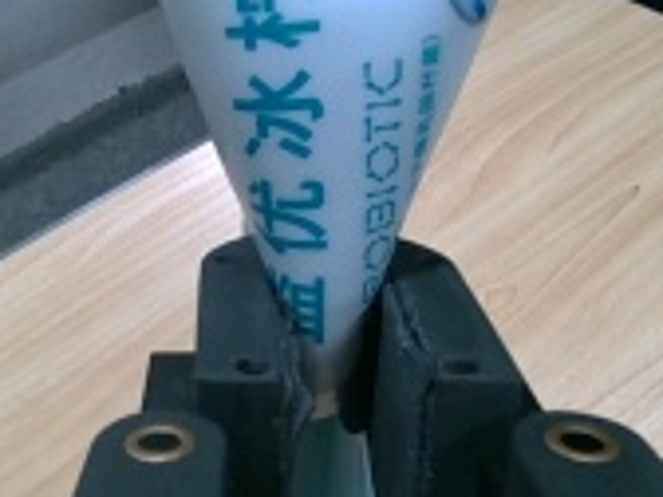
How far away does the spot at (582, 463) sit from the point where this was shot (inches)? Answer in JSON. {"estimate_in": 2.8}
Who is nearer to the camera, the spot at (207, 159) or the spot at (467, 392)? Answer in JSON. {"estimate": "spot at (467, 392)"}
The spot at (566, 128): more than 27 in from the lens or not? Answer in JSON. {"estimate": false}
